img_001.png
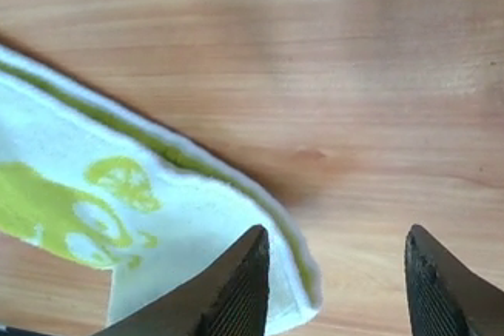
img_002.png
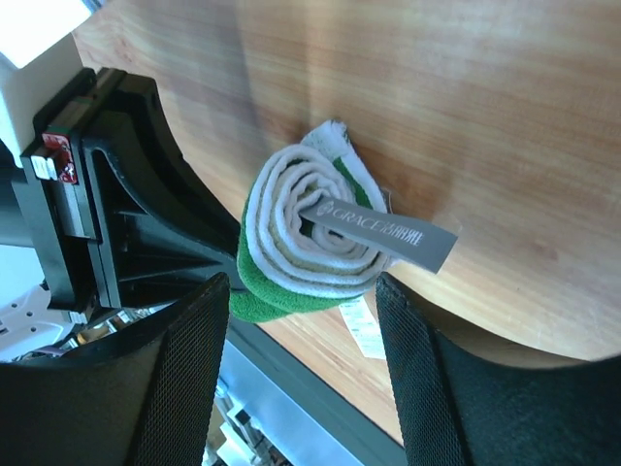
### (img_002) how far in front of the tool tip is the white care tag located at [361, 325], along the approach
2.7cm.

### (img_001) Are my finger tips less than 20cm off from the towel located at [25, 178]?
Yes.

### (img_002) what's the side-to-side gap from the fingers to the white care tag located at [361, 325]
Right 3.6cm.

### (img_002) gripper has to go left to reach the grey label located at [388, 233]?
No.

